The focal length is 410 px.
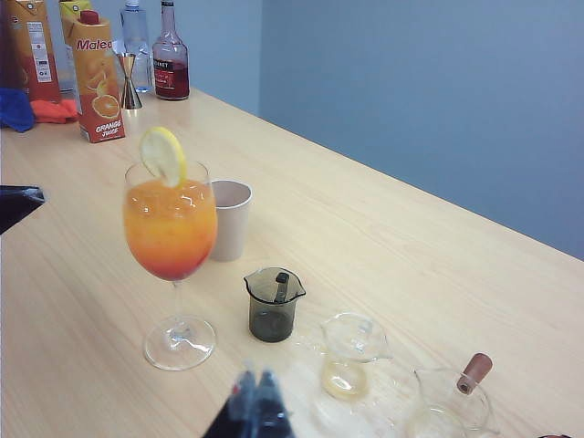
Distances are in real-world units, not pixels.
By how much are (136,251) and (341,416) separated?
239 millimetres

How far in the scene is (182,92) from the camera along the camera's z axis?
1151 millimetres

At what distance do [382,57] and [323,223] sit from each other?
1.491m

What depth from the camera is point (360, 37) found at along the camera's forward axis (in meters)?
1.982

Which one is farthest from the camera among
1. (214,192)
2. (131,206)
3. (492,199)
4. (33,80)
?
(492,199)

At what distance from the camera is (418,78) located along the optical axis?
5.901ft

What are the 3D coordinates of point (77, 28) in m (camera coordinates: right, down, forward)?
(-0.399, -0.342, 0.755)

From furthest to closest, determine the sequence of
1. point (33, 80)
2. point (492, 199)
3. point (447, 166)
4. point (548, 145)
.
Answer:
point (447, 166) → point (492, 199) → point (548, 145) → point (33, 80)

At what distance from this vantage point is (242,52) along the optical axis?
2573 mm

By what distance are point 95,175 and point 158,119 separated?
0.311m

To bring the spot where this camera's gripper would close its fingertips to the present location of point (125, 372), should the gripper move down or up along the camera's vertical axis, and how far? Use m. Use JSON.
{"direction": "down", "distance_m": 0.114}

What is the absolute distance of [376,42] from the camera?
1.916 m

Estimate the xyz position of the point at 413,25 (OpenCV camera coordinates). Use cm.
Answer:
(48.5, -80.2, 173.7)

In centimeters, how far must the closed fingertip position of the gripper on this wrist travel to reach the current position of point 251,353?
36.3

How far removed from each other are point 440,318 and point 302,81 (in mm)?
2129

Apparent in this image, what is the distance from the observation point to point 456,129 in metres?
1.729

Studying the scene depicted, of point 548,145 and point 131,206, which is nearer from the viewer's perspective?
point 131,206

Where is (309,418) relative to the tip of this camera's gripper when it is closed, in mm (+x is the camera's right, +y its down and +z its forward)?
(20, 148, 288)

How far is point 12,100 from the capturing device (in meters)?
0.901

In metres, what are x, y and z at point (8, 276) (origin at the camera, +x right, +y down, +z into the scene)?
(-0.350, 0.071, 0.505)

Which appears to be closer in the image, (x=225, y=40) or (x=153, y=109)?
(x=153, y=109)

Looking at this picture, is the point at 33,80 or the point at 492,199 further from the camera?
the point at 492,199

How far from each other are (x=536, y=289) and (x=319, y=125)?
1.953m

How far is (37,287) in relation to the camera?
49.3 cm

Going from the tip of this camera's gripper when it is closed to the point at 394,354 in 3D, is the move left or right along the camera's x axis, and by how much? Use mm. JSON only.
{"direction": "right", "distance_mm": 116}

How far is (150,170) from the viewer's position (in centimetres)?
34.9

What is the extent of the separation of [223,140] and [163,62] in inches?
13.37
